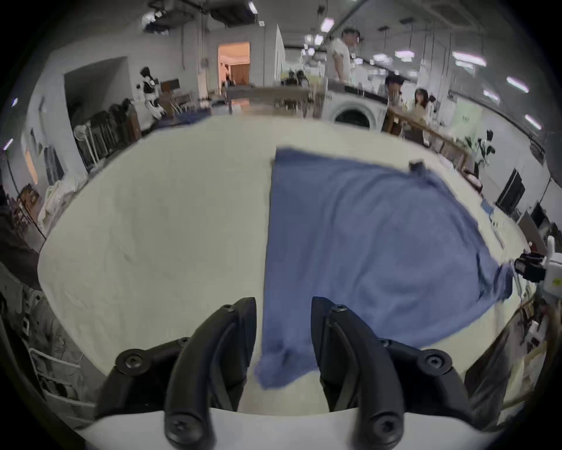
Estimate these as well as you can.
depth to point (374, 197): 0.315 metres.
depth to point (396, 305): 0.168 metres.
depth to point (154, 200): 0.273 metres.
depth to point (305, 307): 0.170 metres.
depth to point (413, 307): 0.163 metres.
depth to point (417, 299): 0.169 metres.
